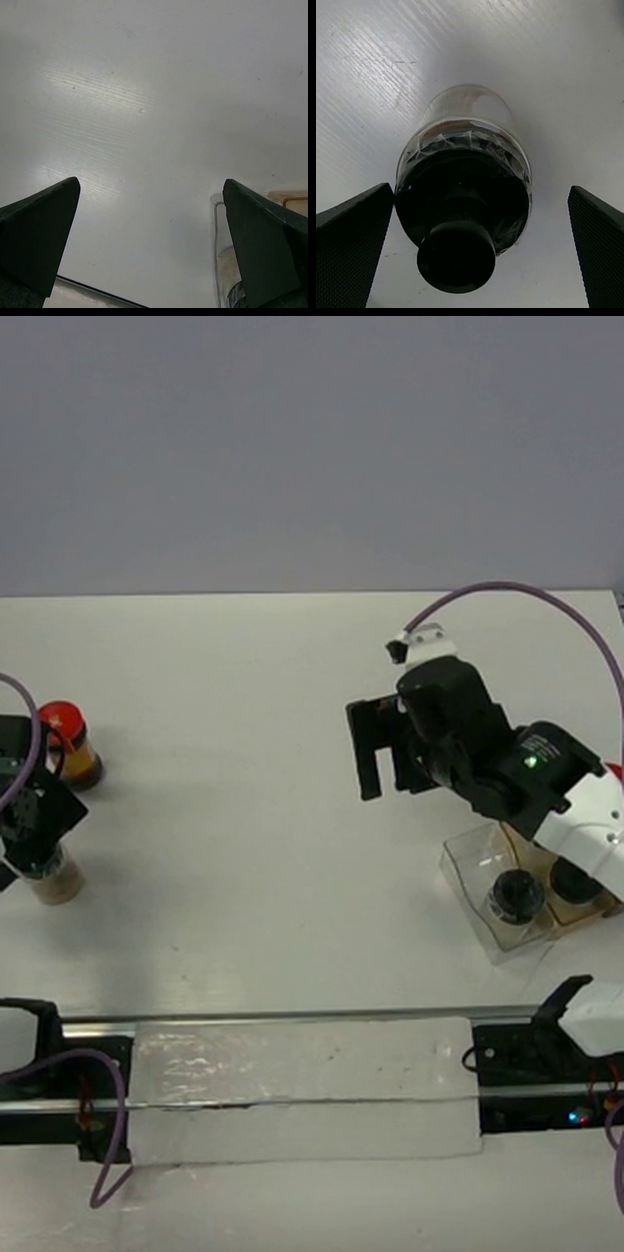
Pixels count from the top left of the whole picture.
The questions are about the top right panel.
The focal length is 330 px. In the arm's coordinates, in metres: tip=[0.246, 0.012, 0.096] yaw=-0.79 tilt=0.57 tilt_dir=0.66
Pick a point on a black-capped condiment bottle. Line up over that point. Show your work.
Black-capped condiment bottle: at (463, 199)
Spot straight below the gripper: (478, 190)
Error right in the picture ≈ -0.006 m
Error up in the picture ≈ 0.013 m, ignoring height (the point only appears below the landing spot because of the viewpoint)
Picture right, in the arm's axes = (cos(yaw), sin(yaw)) = (cos(-0.79), sin(-0.79)) = (0.704, -0.710)
Picture up, in the arm's axes = (-sin(yaw), cos(yaw)) = (0.710, 0.704)
Move = error right * picture right + error up * picture up = -0.006 * (0.704, -0.710) + 0.013 * (0.710, 0.704) = (0.005, 0.013) m
Goal = tip + move = (0.246, 0.012) + (0.005, 0.013) = (0.251, 0.025) m
Length of the move = sqrt(0.005^2 + 0.013^2) = 0.014 m
Lined up before the move (within 0.02 m)? 0.014 < 0.02, so yes
